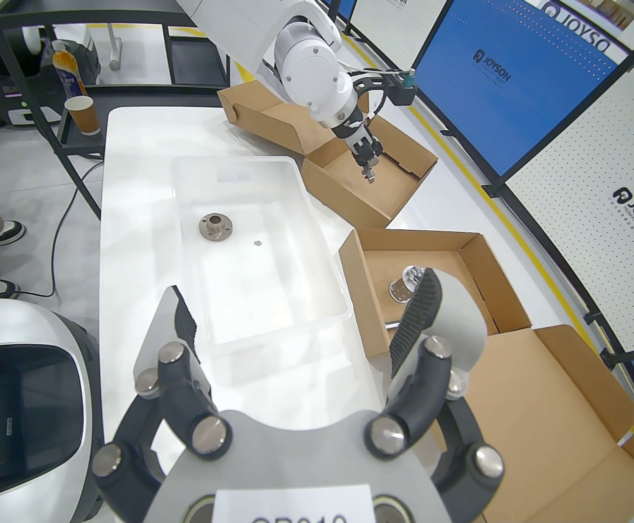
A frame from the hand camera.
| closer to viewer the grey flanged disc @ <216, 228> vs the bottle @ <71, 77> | the grey flanged disc |
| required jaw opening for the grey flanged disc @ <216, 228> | 2.1 inches |
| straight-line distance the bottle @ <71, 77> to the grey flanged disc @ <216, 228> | 33.4 inches |
